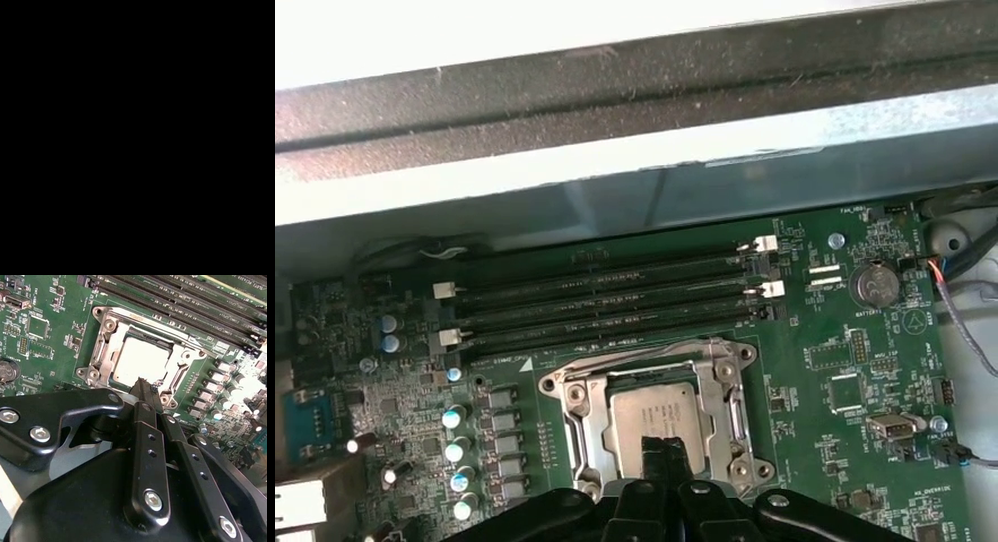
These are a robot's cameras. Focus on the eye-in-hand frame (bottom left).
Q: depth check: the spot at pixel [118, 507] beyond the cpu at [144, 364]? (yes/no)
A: No.
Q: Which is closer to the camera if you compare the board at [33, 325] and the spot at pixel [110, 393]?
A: spot at pixel [110, 393]
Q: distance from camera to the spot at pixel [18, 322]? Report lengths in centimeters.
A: 18.1
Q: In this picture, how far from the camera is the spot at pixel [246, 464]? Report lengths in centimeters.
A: 23.8
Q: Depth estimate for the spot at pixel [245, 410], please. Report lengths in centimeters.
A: 22.3
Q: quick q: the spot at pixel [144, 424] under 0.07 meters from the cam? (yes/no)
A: No.
